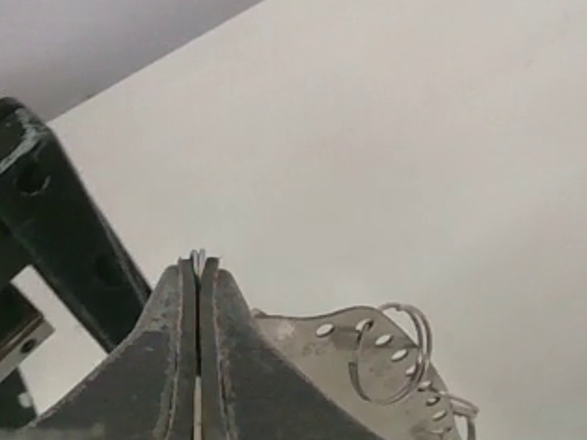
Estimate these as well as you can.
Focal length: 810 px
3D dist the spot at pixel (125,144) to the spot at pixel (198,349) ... 59.4 centimetres
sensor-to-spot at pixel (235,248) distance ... 58.4 centimetres
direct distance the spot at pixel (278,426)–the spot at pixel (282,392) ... 1.0 centimetres
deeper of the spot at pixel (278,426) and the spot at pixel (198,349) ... the spot at pixel (198,349)
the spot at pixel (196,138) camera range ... 66.7 centimetres
